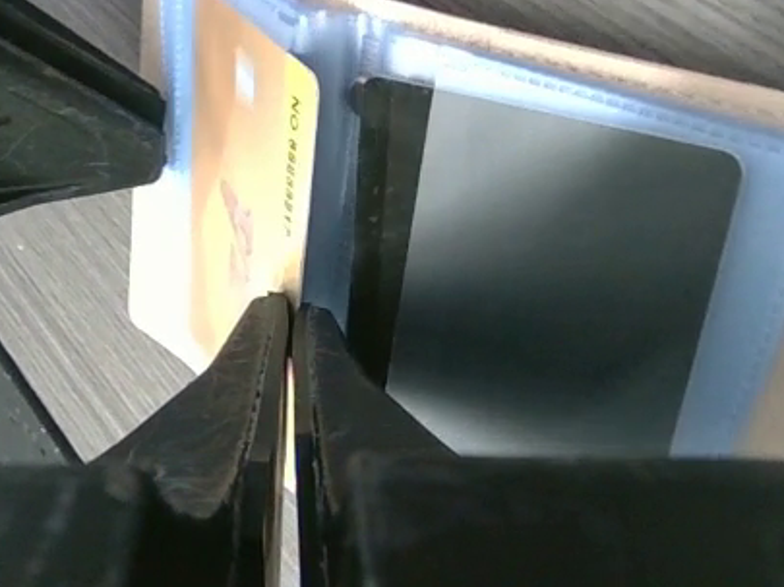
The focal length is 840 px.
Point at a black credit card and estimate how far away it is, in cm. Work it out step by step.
Location: (542, 219)
Endpoints: (354, 250), (702, 325)
Size in the image = sqrt((702 - 354)^2 + (325 - 250)^2) = 356 px
Physical size ≈ 5.8 cm
Distance = focal length * physical size / size in the image = 840 * 5.8 / 356 = 13.7 cm
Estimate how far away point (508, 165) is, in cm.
12.9
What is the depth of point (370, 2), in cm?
14.6
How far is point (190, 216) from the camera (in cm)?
19.3
